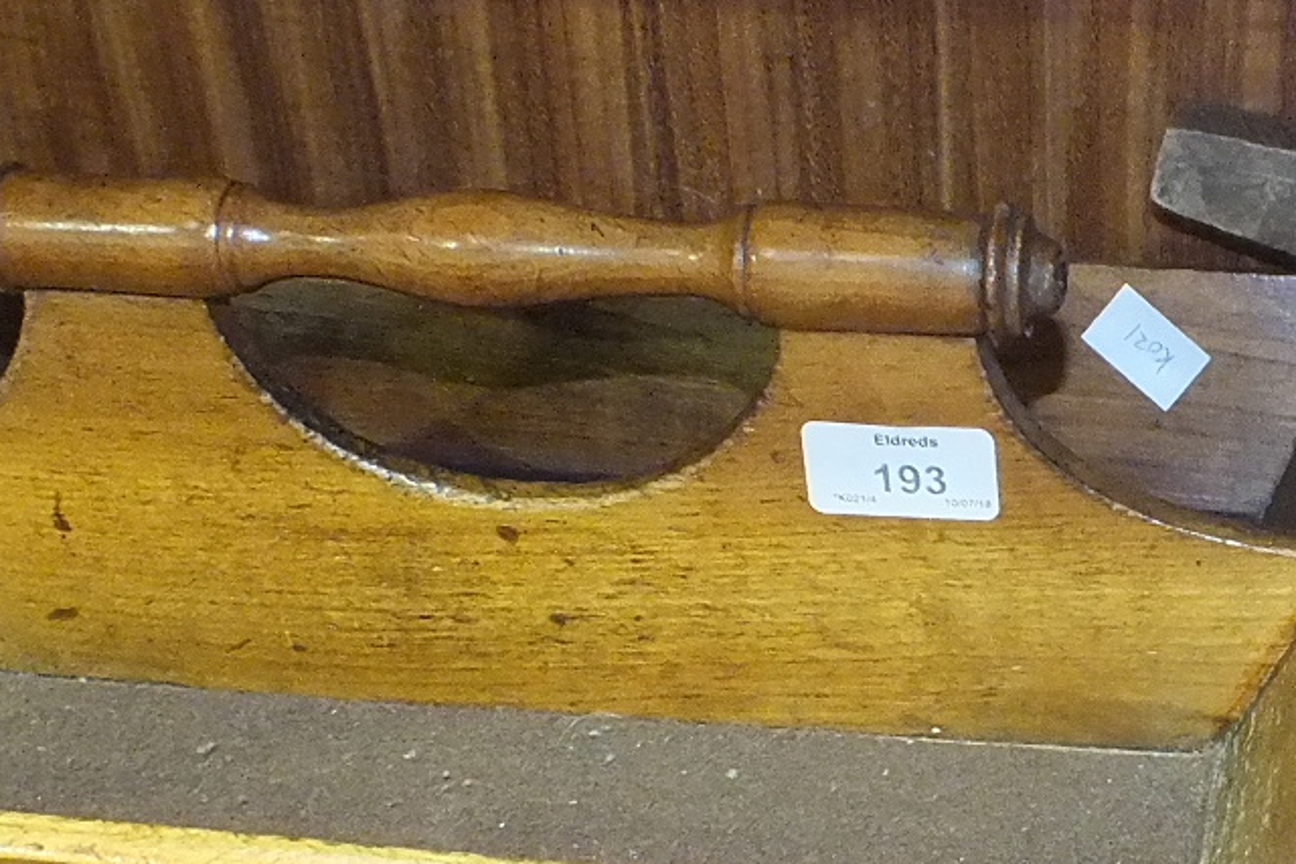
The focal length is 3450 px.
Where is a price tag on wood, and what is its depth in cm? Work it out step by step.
Location: (902, 472)
Opposite edges: (808, 462), (997, 482)
Size in the image = √((997 - 808)² + (482 - 462)²) = 190 px
True size ≈ 4.2 cm
Distance = focal length × true size / size in the image = 3450 × 4.2 / 190 = 76.3 cm
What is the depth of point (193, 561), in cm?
81.4
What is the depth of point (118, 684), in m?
0.851
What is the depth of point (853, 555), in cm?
78.7
